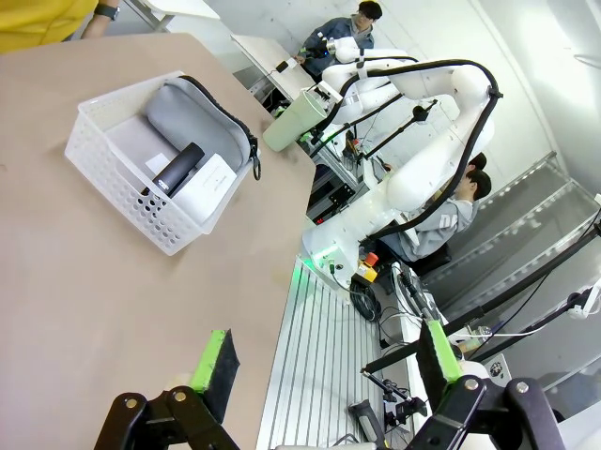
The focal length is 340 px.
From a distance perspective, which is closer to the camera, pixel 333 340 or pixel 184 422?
pixel 184 422

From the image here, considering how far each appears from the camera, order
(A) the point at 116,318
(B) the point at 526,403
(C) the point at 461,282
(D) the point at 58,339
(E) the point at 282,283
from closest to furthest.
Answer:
(B) the point at 526,403 < (D) the point at 58,339 < (A) the point at 116,318 < (E) the point at 282,283 < (C) the point at 461,282

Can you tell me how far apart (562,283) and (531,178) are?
1.038 metres

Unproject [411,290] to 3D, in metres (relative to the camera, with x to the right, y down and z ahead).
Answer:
(0.412, 0.188, 1.286)

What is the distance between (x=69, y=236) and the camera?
11.72 inches

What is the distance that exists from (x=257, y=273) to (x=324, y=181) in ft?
4.601

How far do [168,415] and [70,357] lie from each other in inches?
9.04

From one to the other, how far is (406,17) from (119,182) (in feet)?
8.401

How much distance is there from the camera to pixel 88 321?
0.890 ft

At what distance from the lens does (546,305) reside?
2.175 m

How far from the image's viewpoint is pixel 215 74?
88.0cm

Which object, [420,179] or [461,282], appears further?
[461,282]

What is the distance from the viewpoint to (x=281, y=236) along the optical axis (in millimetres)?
658

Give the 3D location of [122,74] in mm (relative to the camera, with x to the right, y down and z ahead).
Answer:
(-347, -316, 517)

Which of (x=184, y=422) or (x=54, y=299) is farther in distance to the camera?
(x=54, y=299)

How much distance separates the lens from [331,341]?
860 mm

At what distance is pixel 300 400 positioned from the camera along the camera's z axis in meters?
0.645

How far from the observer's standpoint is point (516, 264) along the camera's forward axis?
244.0 cm

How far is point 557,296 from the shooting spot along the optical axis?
213.9 centimetres

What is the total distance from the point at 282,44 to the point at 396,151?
1284 mm

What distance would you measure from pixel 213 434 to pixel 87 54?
0.661m

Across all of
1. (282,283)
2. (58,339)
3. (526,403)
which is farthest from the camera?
(282,283)

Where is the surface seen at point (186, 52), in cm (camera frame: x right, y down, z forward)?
(-34.2, -53.9, 81.2)
